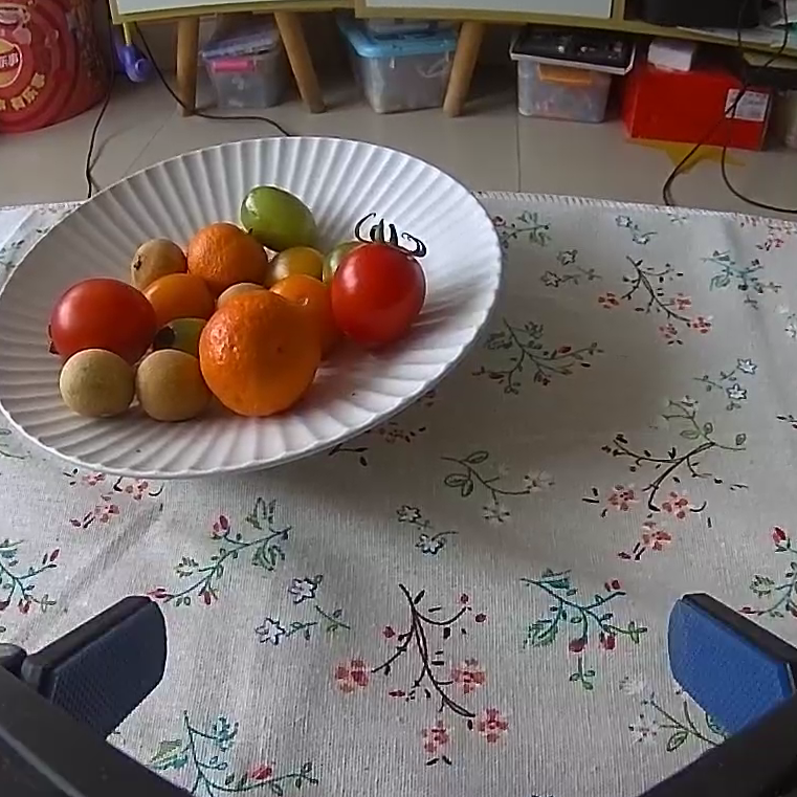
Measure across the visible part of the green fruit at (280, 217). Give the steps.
True span ≈ 3.2 cm
Edges: (240, 217), (312, 217)
Span in the image = 312 − 240 = 72 px
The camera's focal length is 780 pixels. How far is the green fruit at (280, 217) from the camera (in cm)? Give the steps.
Distance = focal length × true span / span in the image = 780 × 3.2 / 72 = 34.7 cm
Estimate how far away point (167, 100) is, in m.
1.233
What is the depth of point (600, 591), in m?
0.247
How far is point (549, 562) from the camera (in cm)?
25.5
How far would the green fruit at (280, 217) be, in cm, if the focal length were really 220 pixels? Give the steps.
Distance = focal length × true span / span in the image = 220 × 3.2 / 72 = 9.8 cm
